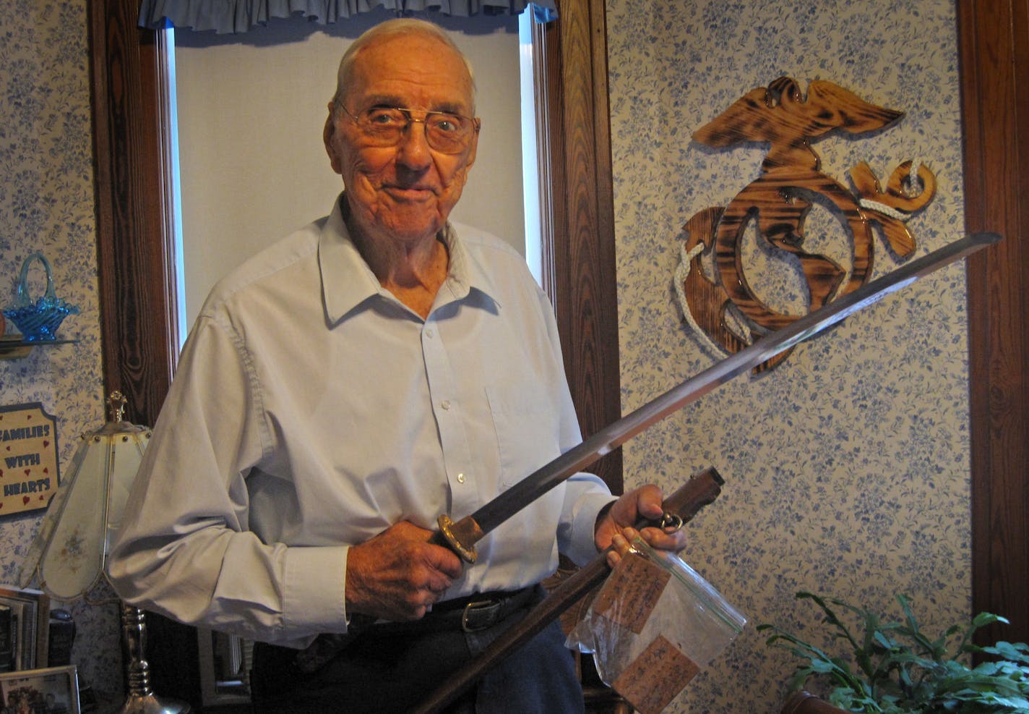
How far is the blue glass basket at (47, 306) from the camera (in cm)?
217.6
